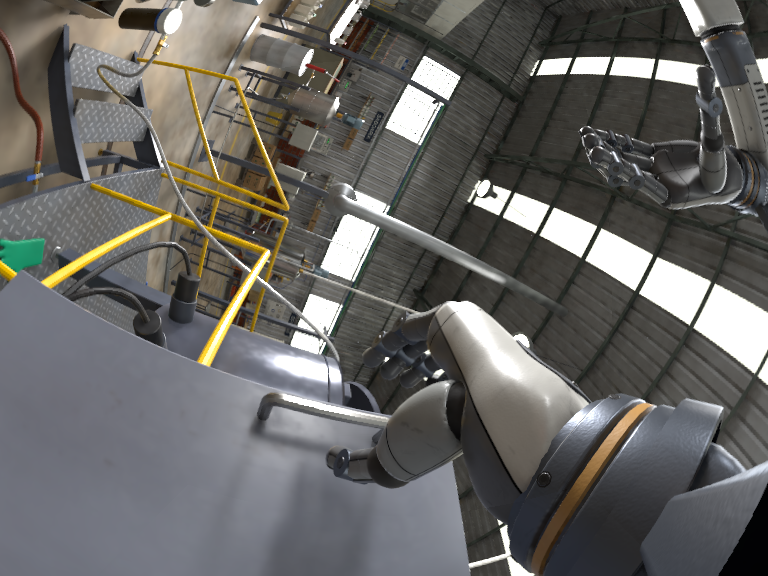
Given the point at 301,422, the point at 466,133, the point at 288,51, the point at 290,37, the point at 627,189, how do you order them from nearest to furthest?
the point at 301,422 → the point at 288,51 → the point at 290,37 → the point at 627,189 → the point at 466,133

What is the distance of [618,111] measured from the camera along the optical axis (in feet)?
13.973

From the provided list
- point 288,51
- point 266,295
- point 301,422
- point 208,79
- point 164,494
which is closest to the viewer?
point 164,494

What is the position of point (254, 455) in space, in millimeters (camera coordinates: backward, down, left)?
(-206, 145, 112)

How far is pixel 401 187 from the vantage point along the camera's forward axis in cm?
355.0

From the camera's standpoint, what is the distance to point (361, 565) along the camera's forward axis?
0.543 feet

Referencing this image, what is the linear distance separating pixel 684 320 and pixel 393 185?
750.8 cm

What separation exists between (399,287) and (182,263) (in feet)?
21.951

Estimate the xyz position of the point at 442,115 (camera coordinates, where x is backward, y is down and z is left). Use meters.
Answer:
(-7.105, -4.867, -1.651)

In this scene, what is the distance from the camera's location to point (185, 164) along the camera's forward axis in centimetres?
255.3

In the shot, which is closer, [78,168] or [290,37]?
[78,168]

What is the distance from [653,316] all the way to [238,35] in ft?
22.494

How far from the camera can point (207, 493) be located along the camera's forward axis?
0.522 feet

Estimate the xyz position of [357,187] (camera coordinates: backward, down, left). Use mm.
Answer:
(-7767, -2804, 739)

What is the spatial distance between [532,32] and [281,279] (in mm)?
11522

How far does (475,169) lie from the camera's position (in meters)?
8.002

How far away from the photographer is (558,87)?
5866mm

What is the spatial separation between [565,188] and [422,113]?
4.364 m

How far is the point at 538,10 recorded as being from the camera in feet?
18.635

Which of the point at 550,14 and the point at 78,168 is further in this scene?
the point at 550,14

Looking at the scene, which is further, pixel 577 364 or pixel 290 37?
pixel 577 364

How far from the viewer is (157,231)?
2512 mm

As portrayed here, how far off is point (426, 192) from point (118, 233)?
26.051 feet
